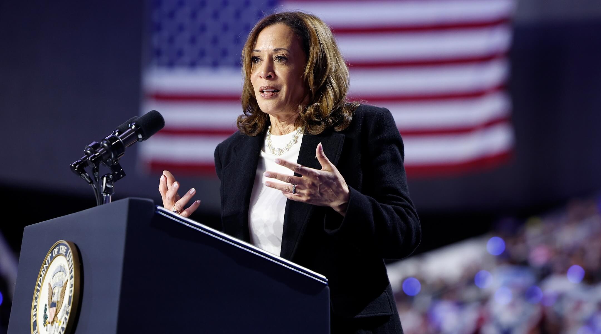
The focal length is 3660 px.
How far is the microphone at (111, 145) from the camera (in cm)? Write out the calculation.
Opposite edges: (75, 173), (163, 117)
Real size across the view ≈ 18.7 cm
Apparent size = sqrt((163 - 75)^2 + (173 - 117)^2) = 104 px
Depth = focal length * real size / apparent size = 3660 * 18.7 / 104 = 658.1 cm
